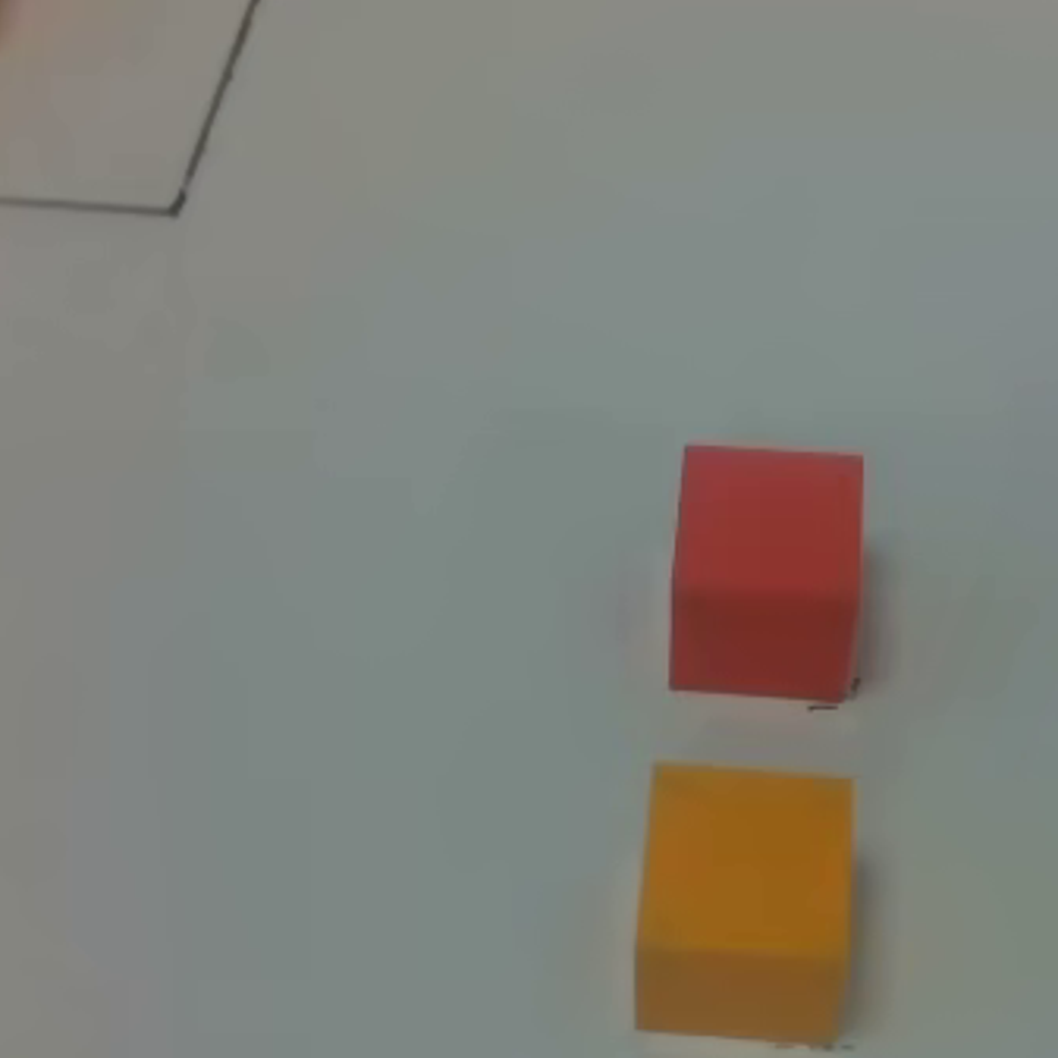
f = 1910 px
The width of the red block located at (773, 569) is 40 mm.
The orange block located at (748, 893) has a depth from the camera of 367 mm.
The distance of the red block located at (773, 569) from the orange block located at (748, 893) is about 79 mm.
The depth of the red block located at (773, 569) is 410 mm.
